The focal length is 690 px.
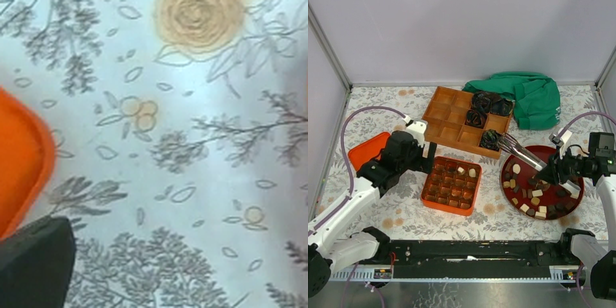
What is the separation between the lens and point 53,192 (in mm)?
313

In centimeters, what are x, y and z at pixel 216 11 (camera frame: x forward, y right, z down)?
(30.1, 2.8, -6.2)

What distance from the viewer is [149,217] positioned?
303 millimetres

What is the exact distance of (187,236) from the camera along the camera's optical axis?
29.9 cm

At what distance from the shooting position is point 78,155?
311 mm

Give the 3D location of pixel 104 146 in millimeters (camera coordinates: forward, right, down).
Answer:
(309, -20, -4)

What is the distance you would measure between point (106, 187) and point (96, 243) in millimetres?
25

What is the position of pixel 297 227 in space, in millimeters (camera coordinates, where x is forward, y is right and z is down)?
(289, 62, 31)

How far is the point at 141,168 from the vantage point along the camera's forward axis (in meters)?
0.305

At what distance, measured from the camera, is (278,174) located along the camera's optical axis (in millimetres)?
292

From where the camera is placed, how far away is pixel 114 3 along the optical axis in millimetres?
311

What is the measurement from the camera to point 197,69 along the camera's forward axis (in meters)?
0.302

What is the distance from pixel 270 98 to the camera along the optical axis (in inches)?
11.58
